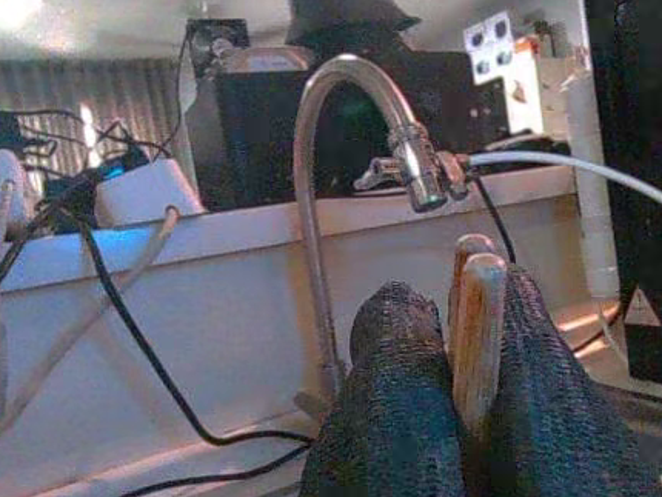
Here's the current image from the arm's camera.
From the viewpoint of this photo, the surface at (251, 231) is 553 millimeters away.
How much farther the surface at (214, 256) is than the surface at (453, 431) from the camera: 483 millimeters.
Checking the surface at (493, 437) against the surface at (125, 383), the one with less depth is the surface at (493, 437).
In this image, the depth of the surface at (37, 311) is roughly 485 millimeters.
Going straight from the surface at (214, 256) to the surface at (251, 231) covers 38 millimeters.
